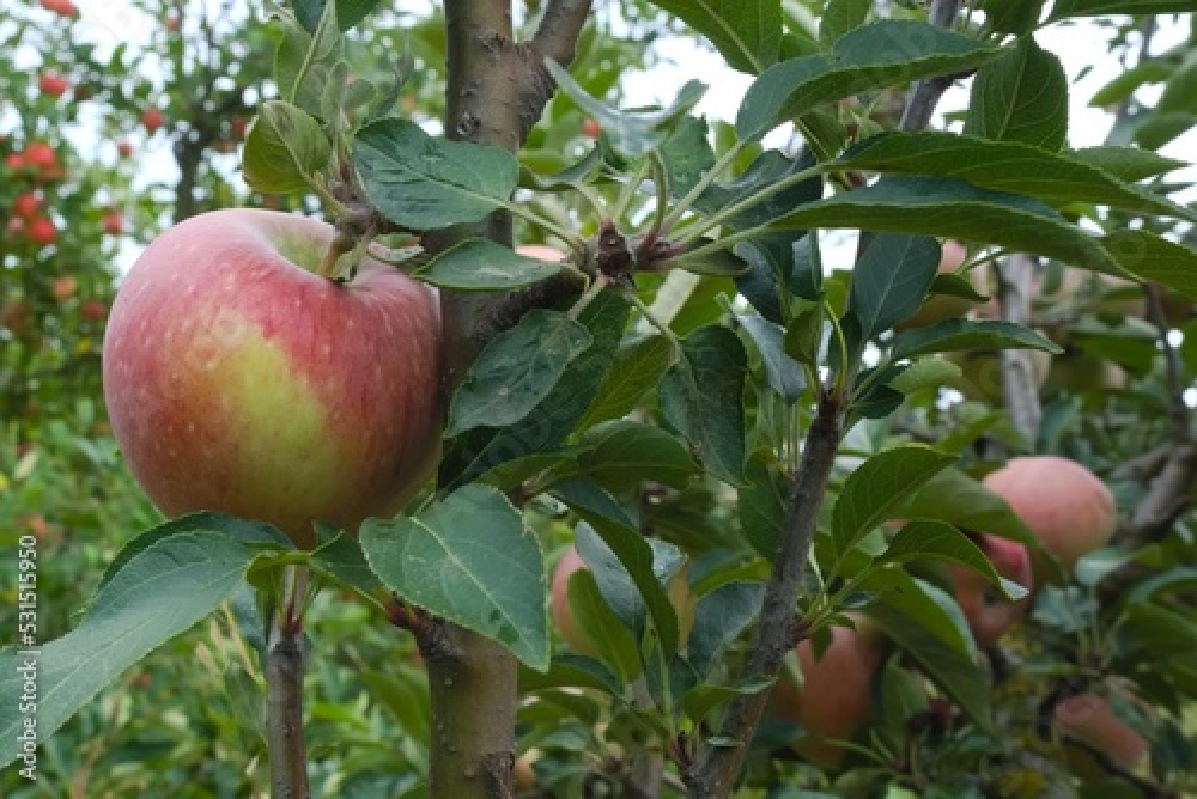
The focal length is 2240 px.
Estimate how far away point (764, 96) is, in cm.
49.8
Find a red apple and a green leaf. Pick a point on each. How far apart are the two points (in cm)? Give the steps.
Red apple: pixel (271, 376), depth ≈ 53.7 cm
Green leaf: pixel (956, 218), depth ≈ 47.8 cm
Gap in the image plane ≈ 15.8 cm
Depth gap = 53.7 - 47.8 = 5.9 cm
Straight-line distance = √(gap in the image plane² + depth gap²) = √(15.8² + 5.9²) = 16.9 cm
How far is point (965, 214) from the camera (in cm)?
47.5
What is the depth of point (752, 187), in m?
0.525
